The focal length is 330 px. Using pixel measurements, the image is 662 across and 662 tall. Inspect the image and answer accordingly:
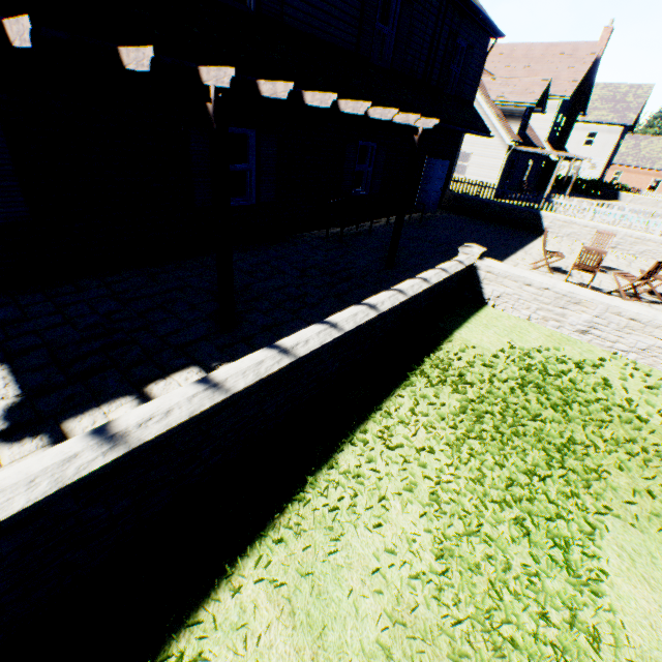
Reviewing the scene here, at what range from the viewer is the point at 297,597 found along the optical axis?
260cm

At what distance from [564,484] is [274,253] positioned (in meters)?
7.02

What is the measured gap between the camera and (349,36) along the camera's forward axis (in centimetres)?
833

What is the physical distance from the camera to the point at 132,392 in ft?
12.3

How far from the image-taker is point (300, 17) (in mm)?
7164

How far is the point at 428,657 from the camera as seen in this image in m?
2.38

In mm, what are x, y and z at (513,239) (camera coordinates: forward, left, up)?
(12805, -7063, 3541)

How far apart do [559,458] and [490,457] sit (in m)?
0.78

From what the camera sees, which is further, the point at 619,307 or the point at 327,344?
the point at 619,307

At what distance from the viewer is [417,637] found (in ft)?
8.07

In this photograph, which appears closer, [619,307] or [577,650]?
[577,650]

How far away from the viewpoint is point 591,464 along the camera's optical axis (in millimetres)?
3822

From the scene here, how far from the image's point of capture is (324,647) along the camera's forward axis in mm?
2381

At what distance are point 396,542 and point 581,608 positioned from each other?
4.76ft

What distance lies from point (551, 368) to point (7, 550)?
21.1 ft

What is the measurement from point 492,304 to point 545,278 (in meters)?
1.08

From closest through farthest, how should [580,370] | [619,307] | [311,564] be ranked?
[311,564] → [580,370] → [619,307]

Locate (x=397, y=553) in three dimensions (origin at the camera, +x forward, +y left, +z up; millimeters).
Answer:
(2900, -585, -1953)

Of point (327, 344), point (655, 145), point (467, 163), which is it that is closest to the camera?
point (327, 344)

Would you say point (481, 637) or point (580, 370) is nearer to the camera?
point (481, 637)

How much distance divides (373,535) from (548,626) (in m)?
1.44

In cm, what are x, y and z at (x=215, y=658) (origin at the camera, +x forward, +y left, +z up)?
(229, 80, -227)

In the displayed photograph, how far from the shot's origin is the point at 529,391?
4672 millimetres
